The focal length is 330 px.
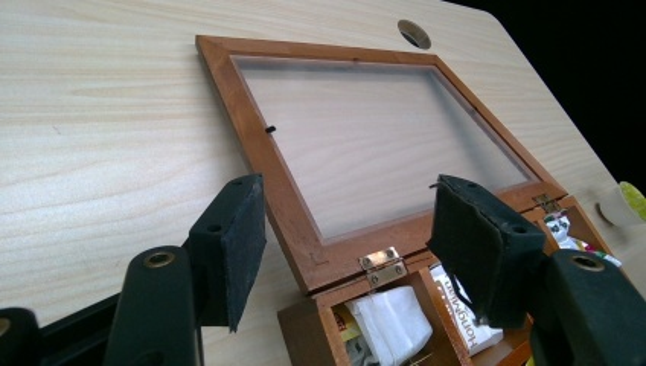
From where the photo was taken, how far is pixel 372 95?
0.31m

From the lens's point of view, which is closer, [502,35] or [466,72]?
[466,72]

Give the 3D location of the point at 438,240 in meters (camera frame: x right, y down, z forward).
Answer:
(0.034, 0.017, 0.099)

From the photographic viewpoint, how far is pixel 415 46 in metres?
0.39

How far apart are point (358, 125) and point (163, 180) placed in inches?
6.27

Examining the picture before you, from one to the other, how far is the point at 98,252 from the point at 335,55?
23.1 centimetres

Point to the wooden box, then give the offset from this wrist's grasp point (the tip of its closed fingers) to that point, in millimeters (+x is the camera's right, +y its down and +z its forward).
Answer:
(305, 275), offset (-18, 34, 35)

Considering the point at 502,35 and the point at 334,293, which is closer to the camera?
the point at 334,293

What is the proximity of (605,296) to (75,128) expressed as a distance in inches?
8.99

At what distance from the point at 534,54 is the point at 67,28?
28.10 inches

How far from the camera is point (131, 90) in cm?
20.6

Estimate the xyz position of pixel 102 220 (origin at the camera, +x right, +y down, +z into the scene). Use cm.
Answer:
(-11.1, 1.9, 16.6)

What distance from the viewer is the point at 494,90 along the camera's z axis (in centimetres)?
42.4

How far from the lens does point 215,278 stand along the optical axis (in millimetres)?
72

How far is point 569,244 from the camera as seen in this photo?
25.1 cm

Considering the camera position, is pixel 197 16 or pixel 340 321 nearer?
pixel 340 321

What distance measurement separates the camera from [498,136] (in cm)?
30.5

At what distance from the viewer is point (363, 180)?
254 mm
